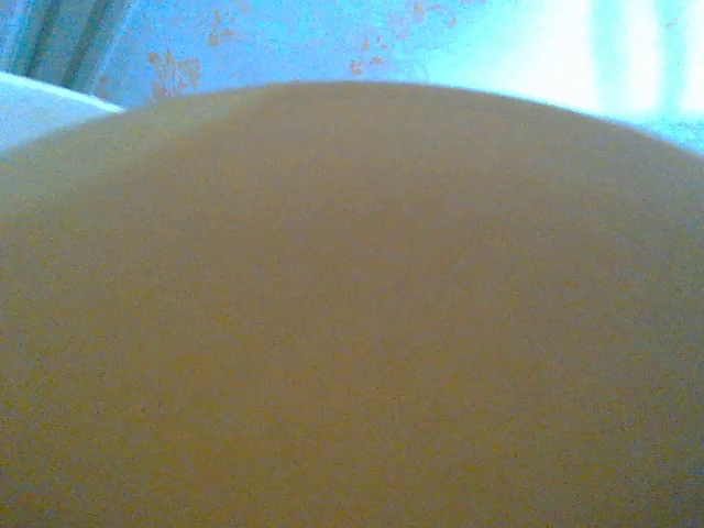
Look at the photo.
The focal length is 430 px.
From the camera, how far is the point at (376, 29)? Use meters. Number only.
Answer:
0.208
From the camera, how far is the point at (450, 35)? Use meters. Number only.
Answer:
0.195
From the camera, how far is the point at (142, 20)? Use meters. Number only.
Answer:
0.268
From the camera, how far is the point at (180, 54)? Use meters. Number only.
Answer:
0.266
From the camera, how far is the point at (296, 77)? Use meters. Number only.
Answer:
0.237
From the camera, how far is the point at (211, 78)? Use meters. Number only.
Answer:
0.264
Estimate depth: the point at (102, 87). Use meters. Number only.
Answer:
0.307
